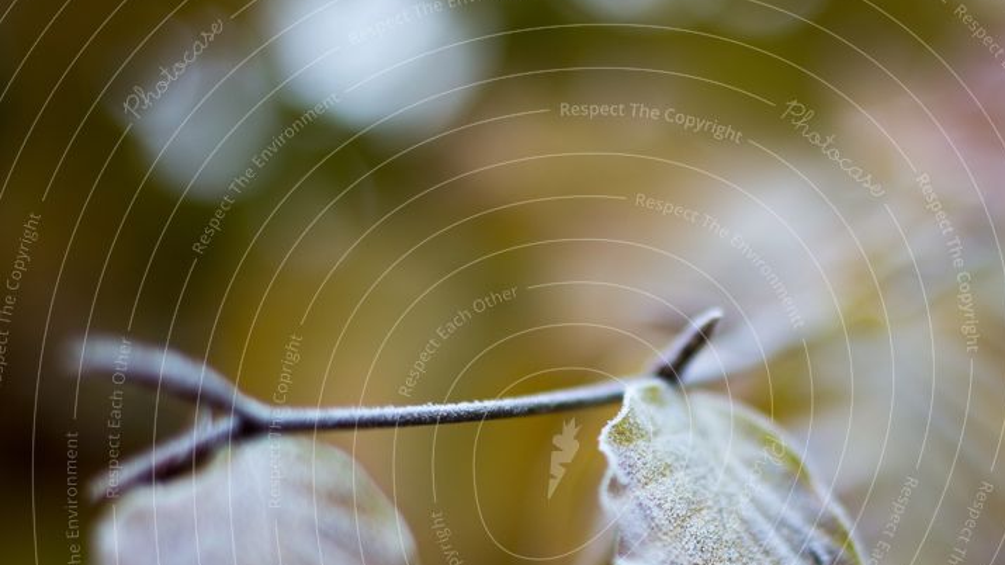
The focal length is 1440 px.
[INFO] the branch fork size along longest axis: 8.0 cm
